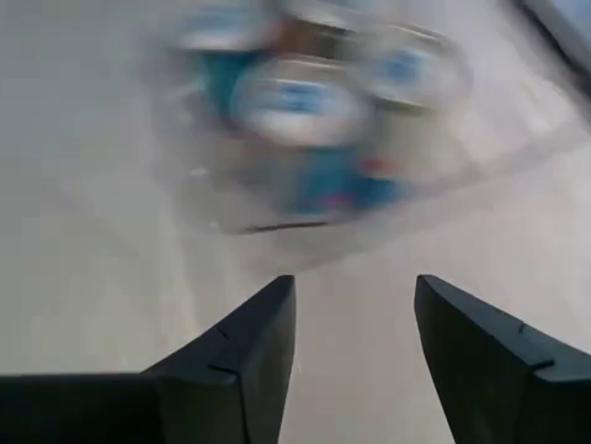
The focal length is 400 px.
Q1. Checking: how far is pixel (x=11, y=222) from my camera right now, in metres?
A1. 0.312 metres

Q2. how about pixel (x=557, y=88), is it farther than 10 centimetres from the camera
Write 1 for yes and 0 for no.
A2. 1

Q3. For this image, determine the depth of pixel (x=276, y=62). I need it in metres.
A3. 0.190 metres

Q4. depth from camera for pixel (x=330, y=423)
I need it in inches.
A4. 9.7 inches

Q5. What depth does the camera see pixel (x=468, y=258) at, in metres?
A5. 0.285 metres

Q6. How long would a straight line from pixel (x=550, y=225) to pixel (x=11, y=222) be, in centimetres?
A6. 40.9 centimetres

